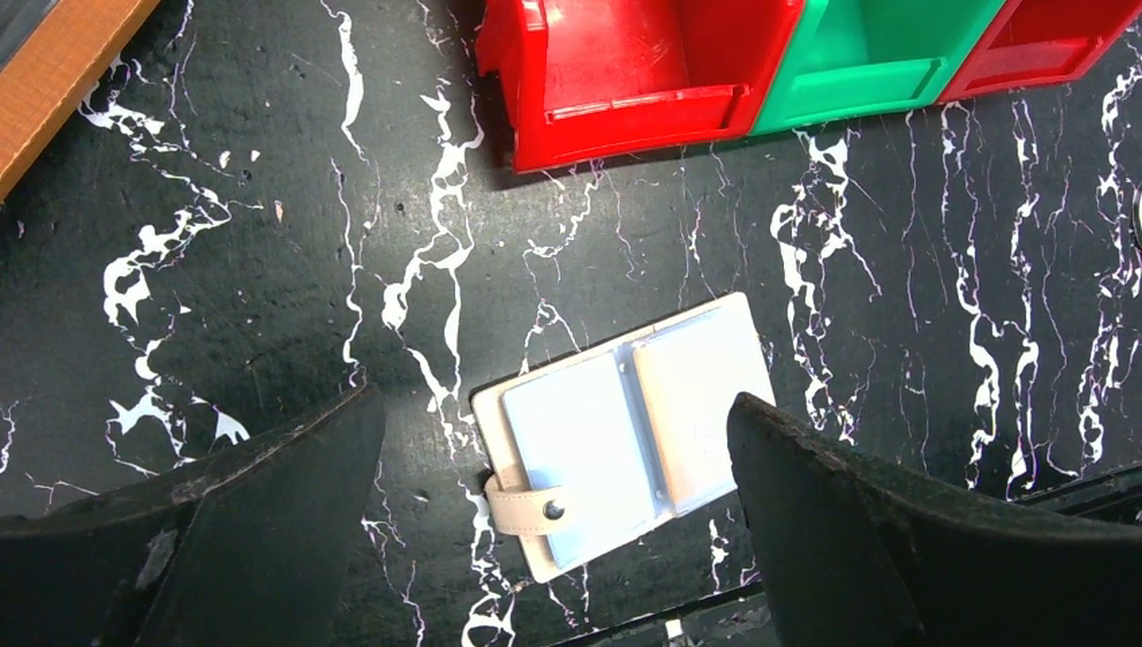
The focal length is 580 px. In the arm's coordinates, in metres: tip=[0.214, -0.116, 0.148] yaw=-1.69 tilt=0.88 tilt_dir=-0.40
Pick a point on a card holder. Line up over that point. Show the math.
Card holder: pixel (605, 423)
Spot straight below the gripper: (464, 354)
Error right in the picture ~ 0.069 m
Error up in the picture ~ -0.036 m
Picture right, in the arm's axes = (cos(yaw), sin(yaw)) = (cos(-1.69), sin(-1.69)) = (-0.119, -0.993)
Picture up, in the arm's axes = (-sin(yaw), cos(yaw)) = (0.993, -0.119)
Move = error right * picture right + error up * picture up = 0.069 * (-0.119, -0.993) + (-0.036) * (0.993, -0.119) = (-0.044, -0.064) m
Goal = tip + move = (0.214, -0.116) + (-0.044, -0.064) = (0.170, -0.180) m
Distance to move = sqrt((-0.044)**2 + (-0.064)**2) = 0.078 m
Lined up already (within 0.02 m)? 0.078 >= 0.02, so no
